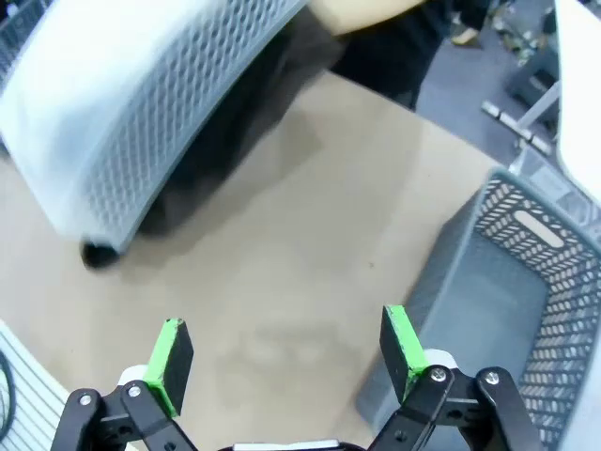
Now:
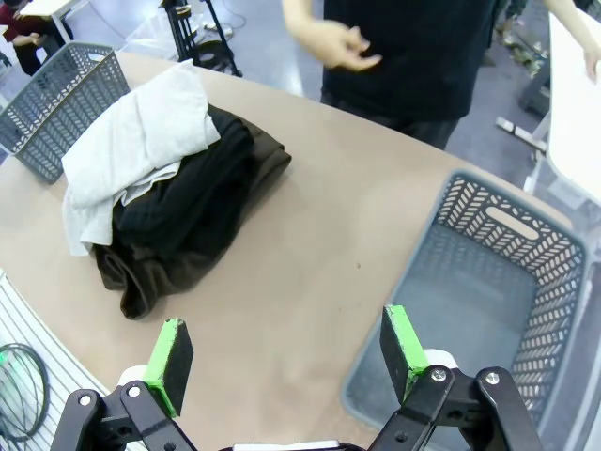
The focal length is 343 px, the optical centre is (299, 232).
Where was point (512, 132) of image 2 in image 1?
[497, 118]
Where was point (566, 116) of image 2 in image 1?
[575, 114]
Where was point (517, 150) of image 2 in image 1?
[501, 136]
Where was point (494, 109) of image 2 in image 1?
[481, 92]
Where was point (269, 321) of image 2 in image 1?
[269, 328]
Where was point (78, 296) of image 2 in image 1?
[42, 292]
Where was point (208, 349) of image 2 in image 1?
[199, 359]
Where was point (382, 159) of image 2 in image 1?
[396, 143]
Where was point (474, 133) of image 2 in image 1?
[459, 115]
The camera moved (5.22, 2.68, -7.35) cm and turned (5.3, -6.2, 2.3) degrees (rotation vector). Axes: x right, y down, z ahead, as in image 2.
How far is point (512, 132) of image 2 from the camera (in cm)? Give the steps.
In image 1: (497, 118)
Lens distortion: too large to triangulate
Estimated depth ≈ 164.5 cm
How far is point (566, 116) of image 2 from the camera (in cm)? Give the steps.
In image 1: (575, 114)
Lens distortion: too large to triangulate
Estimated depth ≈ 59.1 cm
